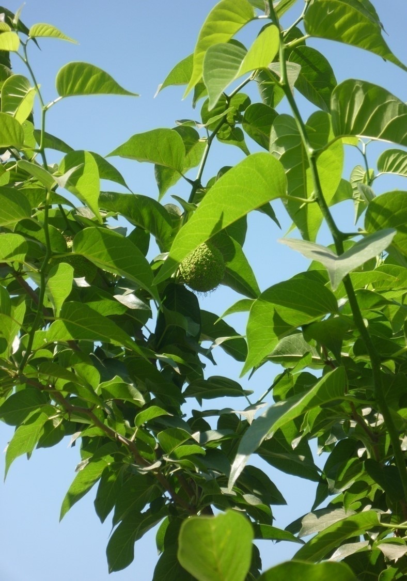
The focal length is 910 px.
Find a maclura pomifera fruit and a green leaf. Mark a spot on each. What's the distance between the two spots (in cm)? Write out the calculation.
Maclura pomifera fruit: pixel (203, 268), depth ~ 87.7 cm
Green leaf: pixel (219, 206), depth ~ 62.4 cm
Gap across the image ~ 3.8 cm
Depth gap = 87.7 - 62.4 = 25.3 cm
Distance = sqrt(gap across the image**2 + depth gap**2) = sqrt(3.8**2 + 25.3**2) = 25.6 cm
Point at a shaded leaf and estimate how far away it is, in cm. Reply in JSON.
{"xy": [285, 416], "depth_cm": 58.4}
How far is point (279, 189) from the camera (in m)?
0.630
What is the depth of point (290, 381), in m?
0.838
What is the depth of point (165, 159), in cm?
91.0
